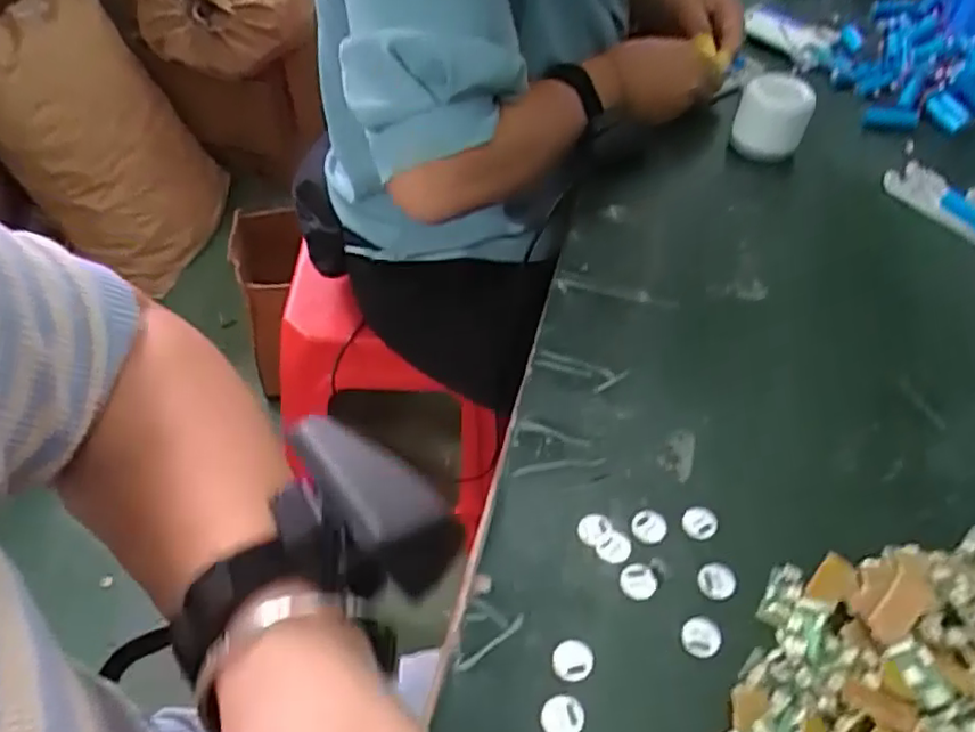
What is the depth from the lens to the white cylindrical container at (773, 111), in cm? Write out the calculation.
Edge pixels: (786, 72), (758, 161)
Real span parallel to the image plane ~ 8.9 cm
Apparent span = sqrt((786 - 758)**2 + (161 - 72)**2) = 93 px
Focal length ~ 750 px
Depth = focal length * real span / apparent span = 750 * 8.9 / 93 = 71.8 cm
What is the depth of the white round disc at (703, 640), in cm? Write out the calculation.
Edge pixels: (701, 616), (701, 659)
Real span parallel to the image plane ~ 2.0 cm
Apparent span = 659 - 616 = 43 px
Depth = focal length * real span / apparent span = 750 * 2.0 / 43 = 34.9 cm
